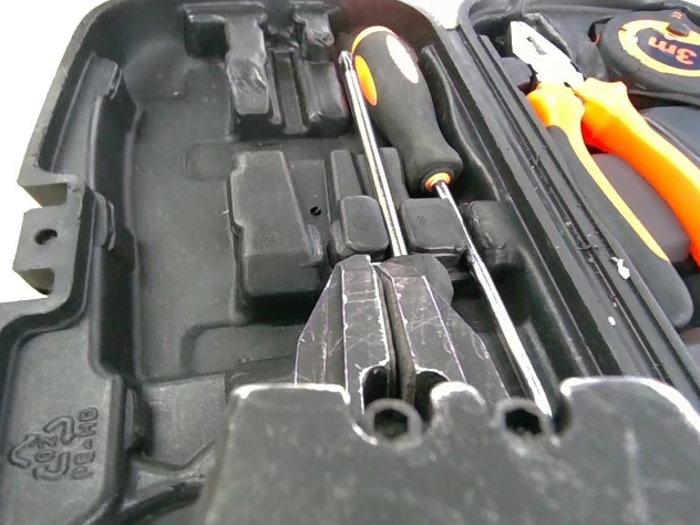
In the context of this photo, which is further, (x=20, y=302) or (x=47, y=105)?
(x=47, y=105)

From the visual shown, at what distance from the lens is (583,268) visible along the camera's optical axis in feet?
0.403

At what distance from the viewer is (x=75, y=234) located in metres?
0.108

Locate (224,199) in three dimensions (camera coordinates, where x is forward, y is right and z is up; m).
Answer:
(0.148, -0.043, 0.022)

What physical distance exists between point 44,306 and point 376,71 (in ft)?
0.452

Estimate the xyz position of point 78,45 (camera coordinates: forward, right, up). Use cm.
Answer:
(14.9, -9.6, 7.6)

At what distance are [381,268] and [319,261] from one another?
3.3 cm

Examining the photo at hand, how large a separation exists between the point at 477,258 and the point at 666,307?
0.052m

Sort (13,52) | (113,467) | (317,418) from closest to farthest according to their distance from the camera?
(317,418) → (113,467) → (13,52)

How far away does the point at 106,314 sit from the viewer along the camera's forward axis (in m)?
0.107

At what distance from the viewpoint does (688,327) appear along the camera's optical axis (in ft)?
0.408

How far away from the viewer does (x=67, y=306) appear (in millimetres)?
99

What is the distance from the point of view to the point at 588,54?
194mm

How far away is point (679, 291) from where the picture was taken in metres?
0.123

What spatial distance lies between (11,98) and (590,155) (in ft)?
0.756

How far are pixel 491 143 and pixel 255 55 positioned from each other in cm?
9.5

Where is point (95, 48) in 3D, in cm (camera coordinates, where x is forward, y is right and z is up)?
(15.7, -9.4, 7.9)

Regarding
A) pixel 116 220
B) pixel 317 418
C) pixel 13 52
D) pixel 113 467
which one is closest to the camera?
pixel 317 418

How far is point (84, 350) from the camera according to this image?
0.098m

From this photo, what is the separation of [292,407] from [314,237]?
0.076 m

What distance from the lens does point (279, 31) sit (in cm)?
18.7
